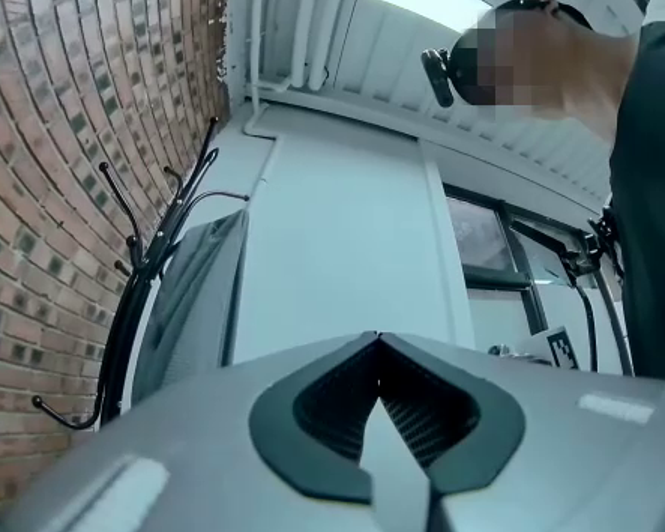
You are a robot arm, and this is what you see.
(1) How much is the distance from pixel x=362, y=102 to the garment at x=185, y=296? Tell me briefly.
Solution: Around 160 centimeters, point to point.
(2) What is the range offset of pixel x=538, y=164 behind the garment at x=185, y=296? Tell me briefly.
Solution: 120 centimeters behind.
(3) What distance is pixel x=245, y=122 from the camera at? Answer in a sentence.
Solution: I'd estimate 124 centimeters.
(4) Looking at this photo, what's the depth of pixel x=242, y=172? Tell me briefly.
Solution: Approximately 108 centimeters.
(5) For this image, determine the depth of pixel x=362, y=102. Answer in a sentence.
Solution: I'd say 133 centimeters.
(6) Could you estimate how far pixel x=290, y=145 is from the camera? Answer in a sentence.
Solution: It's about 121 centimeters away.
